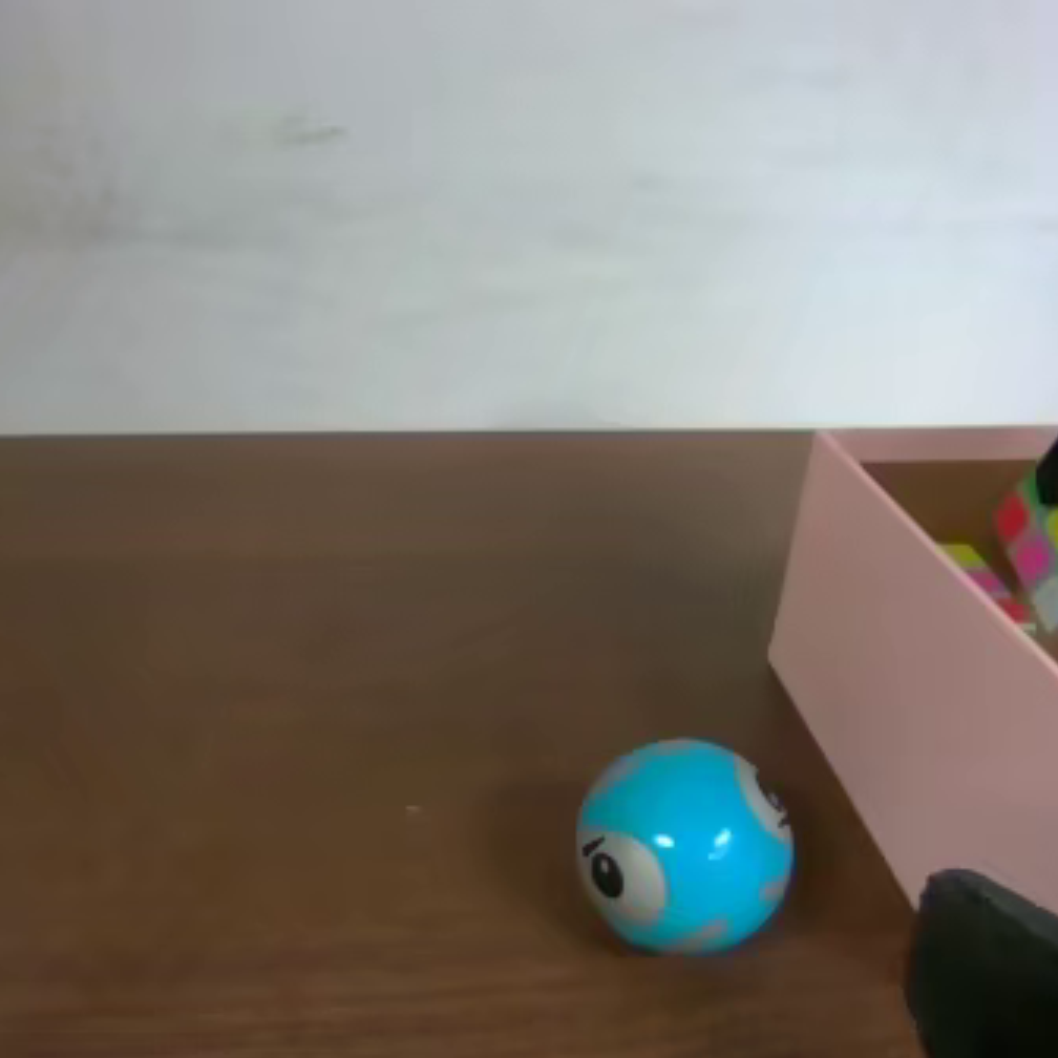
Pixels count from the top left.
[request] The blue ball wider than 4 cm? Yes or no?
[reply] Yes.
[request] The camera is staying still. Which way should the blue ball move so it's centred from side to side in the photo?
[reply] Left.
